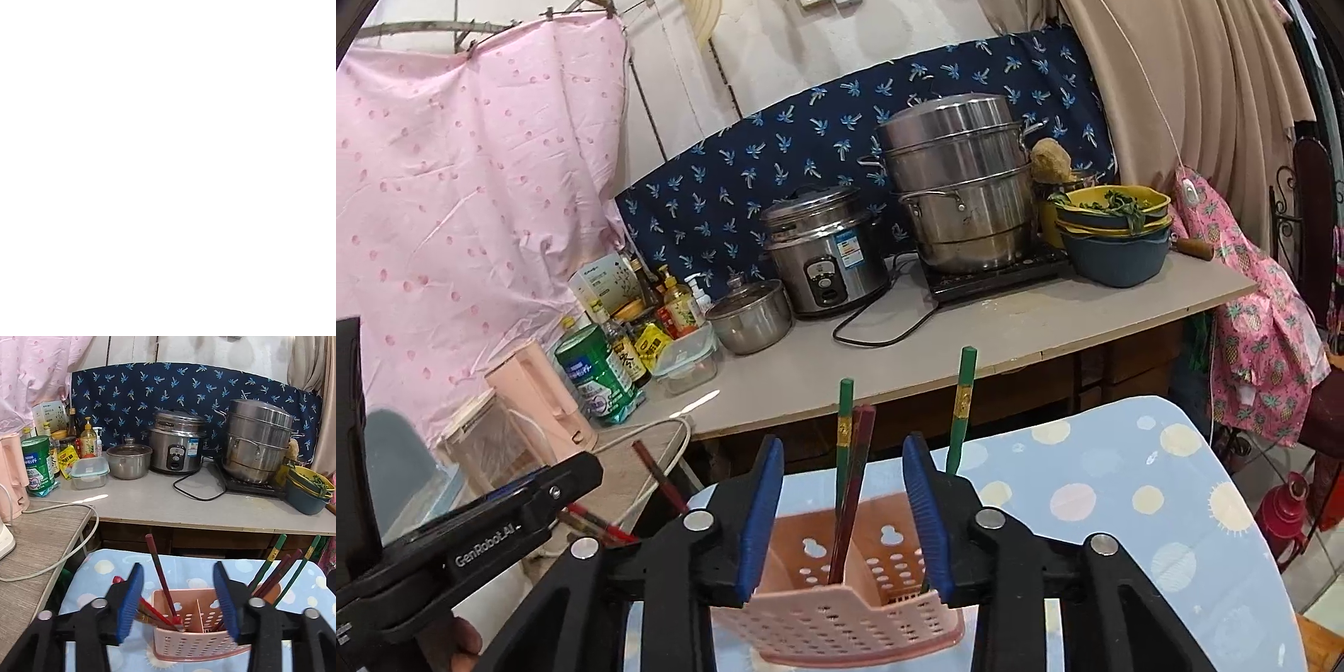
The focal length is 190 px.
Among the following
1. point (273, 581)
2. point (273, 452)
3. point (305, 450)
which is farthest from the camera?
point (305, 450)

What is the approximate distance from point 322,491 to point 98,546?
2.949ft

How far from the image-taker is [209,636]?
178 millimetres

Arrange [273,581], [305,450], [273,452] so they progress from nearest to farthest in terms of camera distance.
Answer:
[273,581]
[273,452]
[305,450]

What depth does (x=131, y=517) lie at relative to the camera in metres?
0.545

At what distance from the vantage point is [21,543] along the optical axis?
366mm

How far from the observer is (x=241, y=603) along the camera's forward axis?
7.2 cm

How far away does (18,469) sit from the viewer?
390 millimetres

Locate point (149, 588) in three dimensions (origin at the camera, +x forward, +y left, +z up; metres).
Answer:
(0.381, 0.041, -0.180)

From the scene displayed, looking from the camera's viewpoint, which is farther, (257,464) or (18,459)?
(257,464)

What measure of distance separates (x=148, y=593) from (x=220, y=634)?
0.724ft

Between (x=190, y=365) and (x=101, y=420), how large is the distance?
56.4cm

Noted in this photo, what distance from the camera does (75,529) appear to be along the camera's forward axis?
0.433 m

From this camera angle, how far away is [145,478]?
78.3 centimetres

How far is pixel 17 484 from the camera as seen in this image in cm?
41.1

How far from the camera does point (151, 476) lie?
2.630 ft

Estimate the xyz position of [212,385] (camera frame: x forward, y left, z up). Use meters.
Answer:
(0.823, -0.215, 0.605)

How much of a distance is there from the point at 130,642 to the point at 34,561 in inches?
10.28

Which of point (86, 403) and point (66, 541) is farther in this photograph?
point (86, 403)

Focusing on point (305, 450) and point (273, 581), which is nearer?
point (273, 581)

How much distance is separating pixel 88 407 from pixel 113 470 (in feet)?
1.655

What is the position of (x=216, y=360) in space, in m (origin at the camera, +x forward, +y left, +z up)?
(0.836, -0.256, 0.818)

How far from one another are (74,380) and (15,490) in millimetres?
763
